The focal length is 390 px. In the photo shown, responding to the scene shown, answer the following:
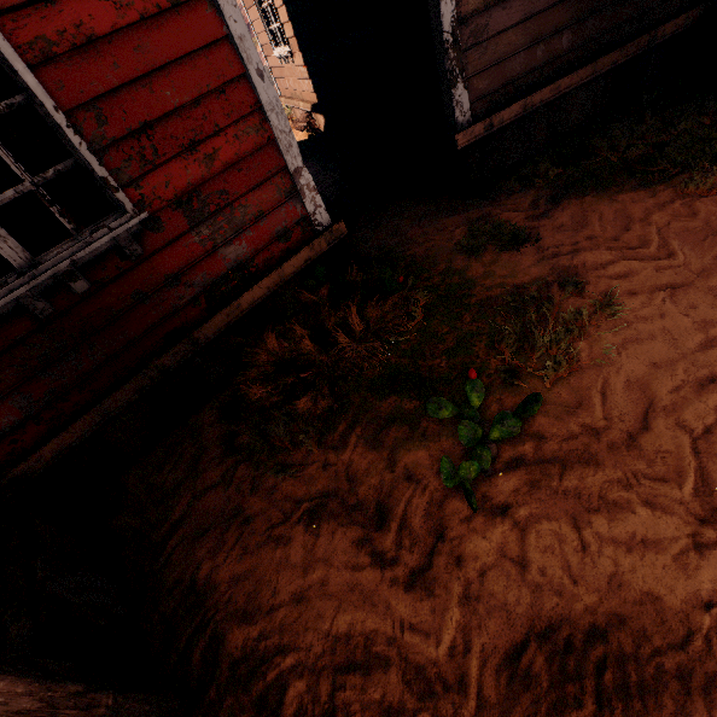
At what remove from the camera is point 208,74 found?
2632 mm

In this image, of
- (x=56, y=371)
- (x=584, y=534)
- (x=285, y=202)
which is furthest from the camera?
(x=285, y=202)

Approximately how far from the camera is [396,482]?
236 centimetres

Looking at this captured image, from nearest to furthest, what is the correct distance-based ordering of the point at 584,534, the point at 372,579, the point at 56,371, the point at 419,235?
the point at 584,534
the point at 372,579
the point at 56,371
the point at 419,235

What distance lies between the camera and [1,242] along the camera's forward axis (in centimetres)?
229

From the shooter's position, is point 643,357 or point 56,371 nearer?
point 643,357

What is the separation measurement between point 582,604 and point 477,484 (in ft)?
2.29

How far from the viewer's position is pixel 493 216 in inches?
162

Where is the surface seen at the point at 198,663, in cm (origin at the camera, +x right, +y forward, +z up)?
(-85, 204, -162)

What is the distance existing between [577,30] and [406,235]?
254 cm

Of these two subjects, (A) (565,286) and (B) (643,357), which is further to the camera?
(A) (565,286)

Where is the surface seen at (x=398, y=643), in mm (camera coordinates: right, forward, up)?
(194, 1814, -1367)

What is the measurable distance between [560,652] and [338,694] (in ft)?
3.34

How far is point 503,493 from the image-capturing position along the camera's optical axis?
2.10 meters

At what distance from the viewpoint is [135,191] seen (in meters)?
2.60

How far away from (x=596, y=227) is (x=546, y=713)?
344 centimetres

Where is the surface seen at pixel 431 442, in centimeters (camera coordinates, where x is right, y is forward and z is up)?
(47, 245, -54)

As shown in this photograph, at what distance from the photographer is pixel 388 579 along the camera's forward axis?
2008mm

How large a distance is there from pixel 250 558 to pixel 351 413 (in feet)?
3.72

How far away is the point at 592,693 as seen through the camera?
1.51m

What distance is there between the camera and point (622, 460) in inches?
79.1

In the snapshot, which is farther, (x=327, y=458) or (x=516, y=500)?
(x=327, y=458)

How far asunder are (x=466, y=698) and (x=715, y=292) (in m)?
2.83
